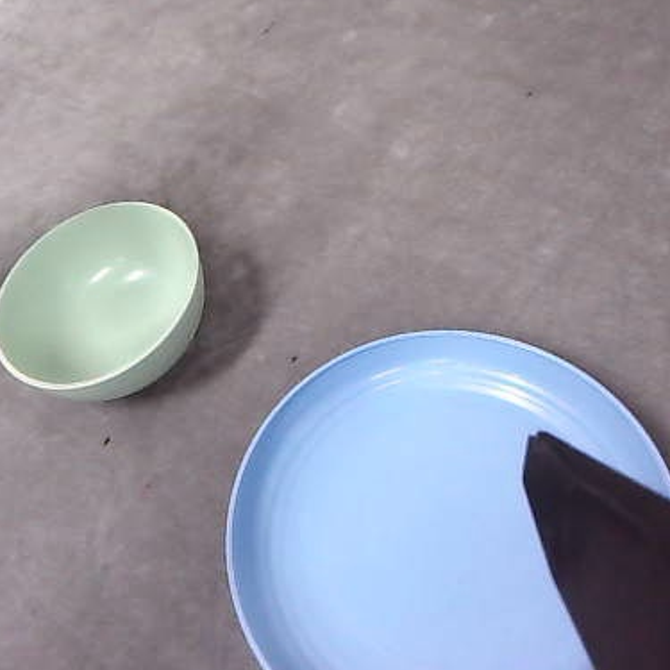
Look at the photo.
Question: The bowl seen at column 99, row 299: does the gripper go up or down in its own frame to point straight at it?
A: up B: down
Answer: B

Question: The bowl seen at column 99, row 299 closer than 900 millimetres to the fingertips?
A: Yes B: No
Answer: A

